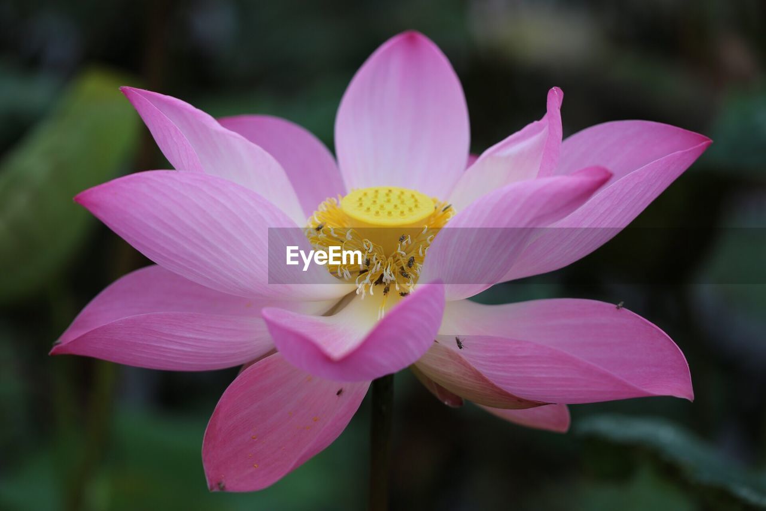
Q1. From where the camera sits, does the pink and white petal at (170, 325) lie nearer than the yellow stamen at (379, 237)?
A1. yes

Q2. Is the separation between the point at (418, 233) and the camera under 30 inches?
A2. yes

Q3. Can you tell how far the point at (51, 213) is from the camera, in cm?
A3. 47.3

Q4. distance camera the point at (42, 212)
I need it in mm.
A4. 470

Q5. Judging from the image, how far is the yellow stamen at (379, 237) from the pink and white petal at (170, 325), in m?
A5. 0.084

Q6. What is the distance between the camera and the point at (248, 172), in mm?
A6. 352

